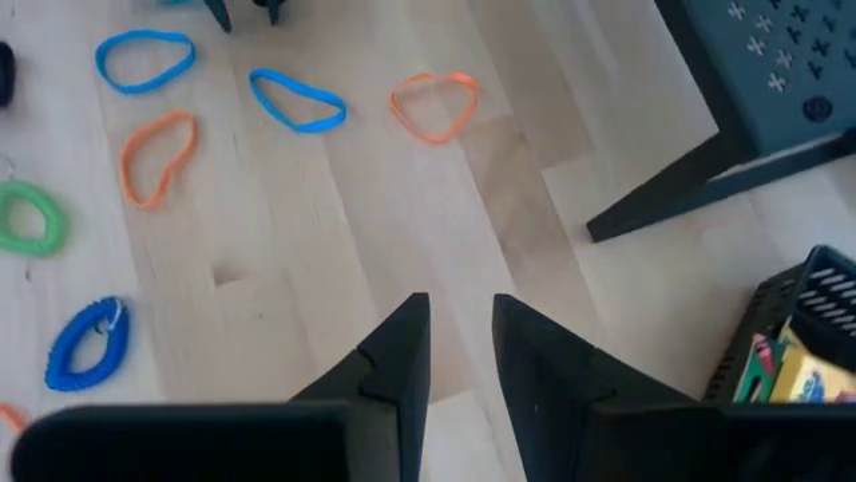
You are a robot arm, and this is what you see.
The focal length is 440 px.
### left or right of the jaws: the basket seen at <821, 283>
right

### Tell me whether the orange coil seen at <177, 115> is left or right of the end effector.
left

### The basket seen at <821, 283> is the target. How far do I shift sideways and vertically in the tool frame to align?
right: 23.7 cm, down: 6.5 cm

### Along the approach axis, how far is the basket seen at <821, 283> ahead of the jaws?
about 14.9 cm

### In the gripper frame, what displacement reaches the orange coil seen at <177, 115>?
left: 18.8 cm, up: 3.0 cm, forward: 22.1 cm

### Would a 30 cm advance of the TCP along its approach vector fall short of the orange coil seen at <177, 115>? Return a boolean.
false

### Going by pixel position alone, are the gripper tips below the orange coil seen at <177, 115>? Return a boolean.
true

